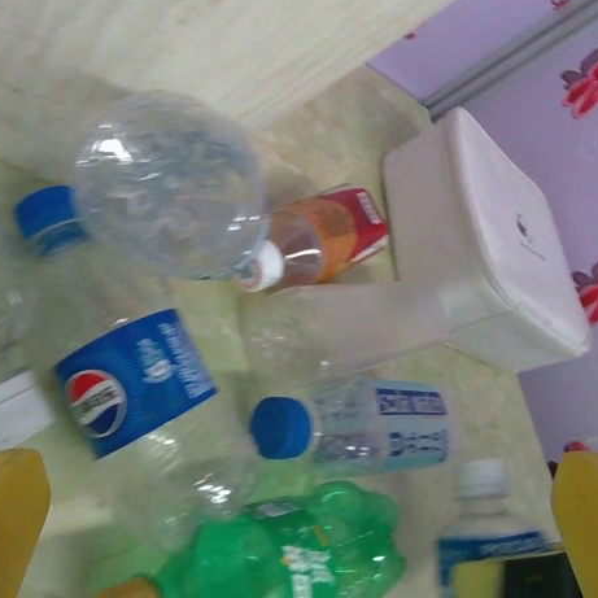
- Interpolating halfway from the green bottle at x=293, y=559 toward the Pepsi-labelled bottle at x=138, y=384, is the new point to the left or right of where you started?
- Left.
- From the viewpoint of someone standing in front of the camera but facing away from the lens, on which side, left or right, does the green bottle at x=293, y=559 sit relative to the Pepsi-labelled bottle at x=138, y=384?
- Right.
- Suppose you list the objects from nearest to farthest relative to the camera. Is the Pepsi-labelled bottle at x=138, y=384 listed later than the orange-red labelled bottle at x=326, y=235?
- No.
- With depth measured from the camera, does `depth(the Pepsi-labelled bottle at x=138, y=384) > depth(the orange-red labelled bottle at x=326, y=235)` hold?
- No.
